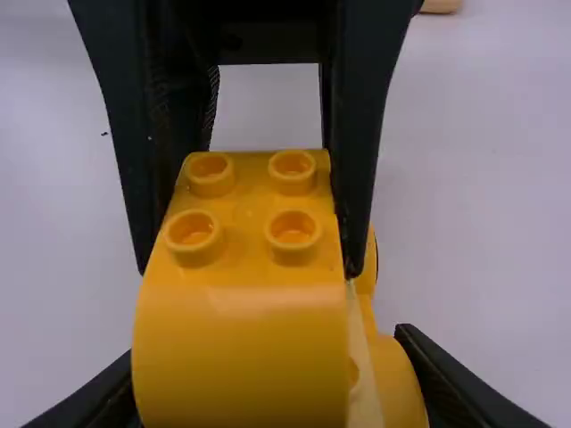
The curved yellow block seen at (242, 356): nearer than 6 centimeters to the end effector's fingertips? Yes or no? Yes
